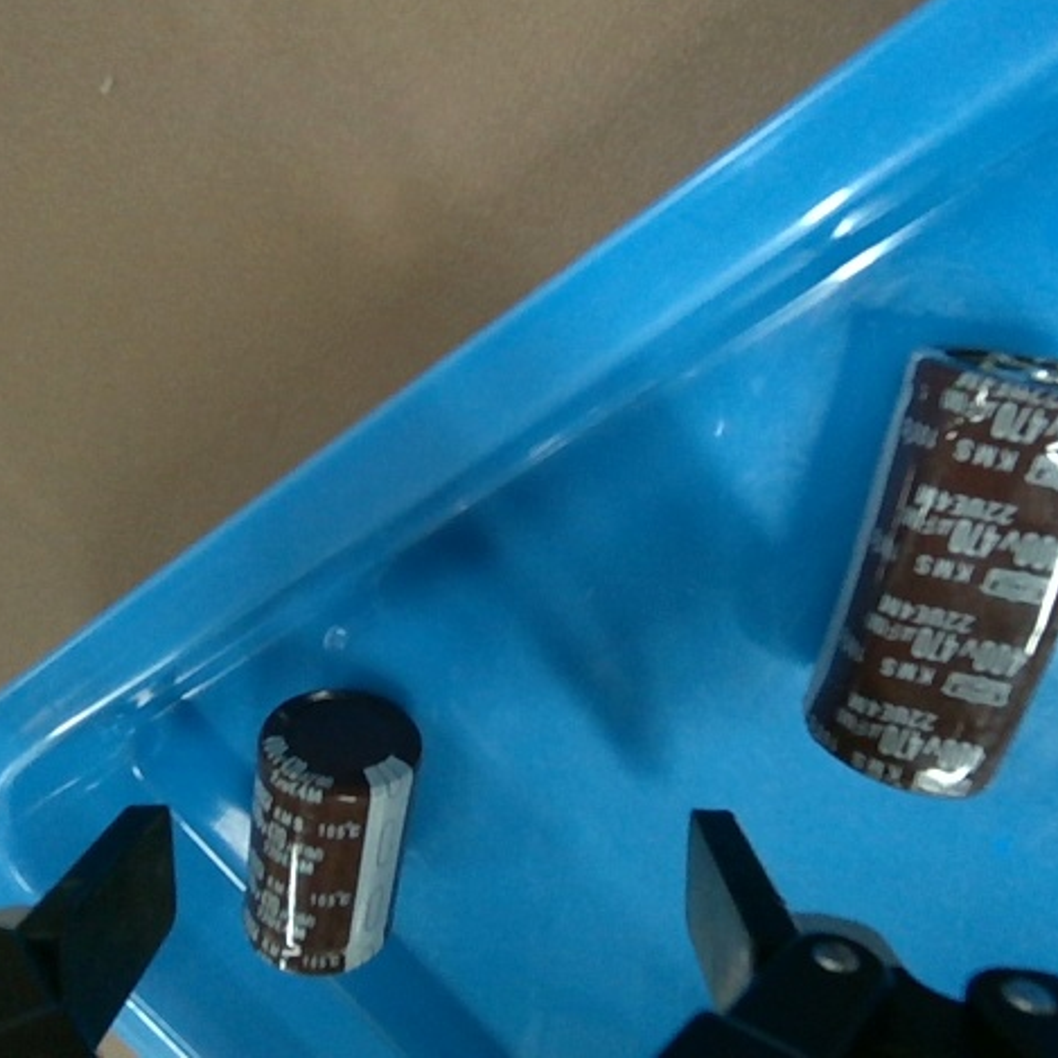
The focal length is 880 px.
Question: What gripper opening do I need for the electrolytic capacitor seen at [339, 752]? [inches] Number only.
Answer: 1.0

